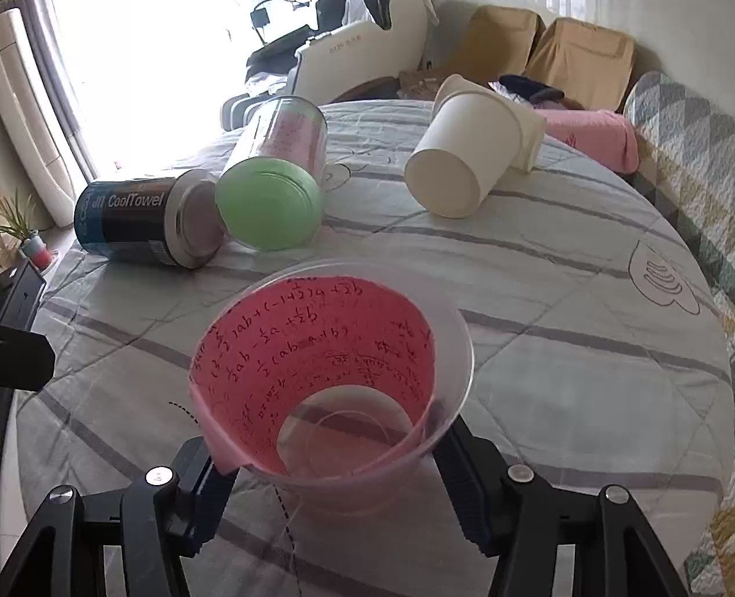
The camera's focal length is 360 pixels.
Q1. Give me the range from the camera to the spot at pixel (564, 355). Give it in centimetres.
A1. Roughly 15.1 centimetres.

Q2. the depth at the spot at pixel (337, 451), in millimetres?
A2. Roughly 130 millimetres.

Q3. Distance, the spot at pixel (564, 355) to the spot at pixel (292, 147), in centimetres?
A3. Roughly 18.4 centimetres.

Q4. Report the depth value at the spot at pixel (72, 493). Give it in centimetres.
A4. Roughly 5.3 centimetres.

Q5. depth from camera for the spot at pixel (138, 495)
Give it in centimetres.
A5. Roughly 5.8 centimetres.

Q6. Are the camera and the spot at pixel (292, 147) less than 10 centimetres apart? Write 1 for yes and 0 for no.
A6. 0

